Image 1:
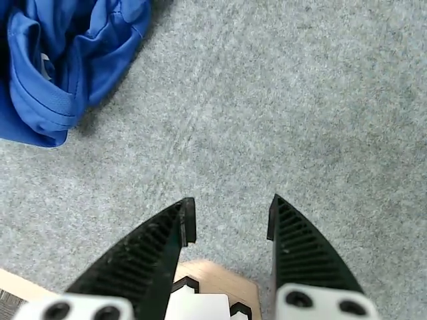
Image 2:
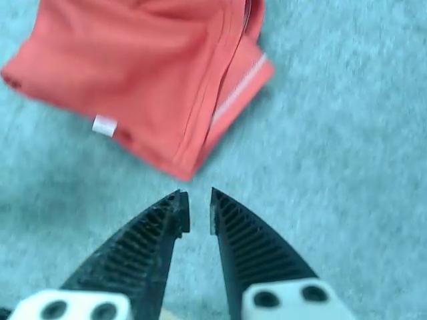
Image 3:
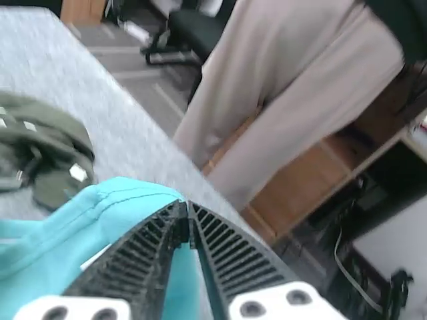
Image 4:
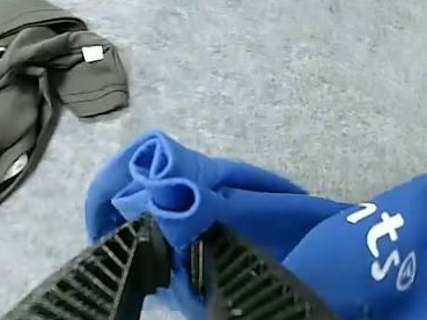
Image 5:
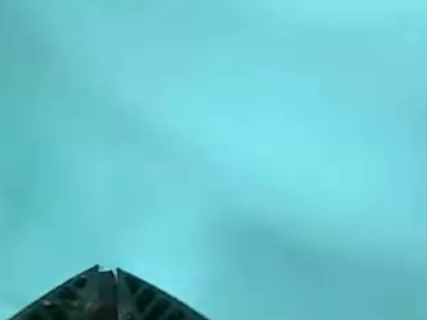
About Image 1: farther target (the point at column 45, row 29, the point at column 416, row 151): the point at column 416, row 151
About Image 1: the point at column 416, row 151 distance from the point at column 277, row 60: 138 millimetres
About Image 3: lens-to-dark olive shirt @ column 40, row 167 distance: 305 millimetres
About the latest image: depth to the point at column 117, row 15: 159 millimetres
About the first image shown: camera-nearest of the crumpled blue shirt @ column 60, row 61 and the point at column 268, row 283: the crumpled blue shirt @ column 60, row 61
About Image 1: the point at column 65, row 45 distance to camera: 206 millimetres
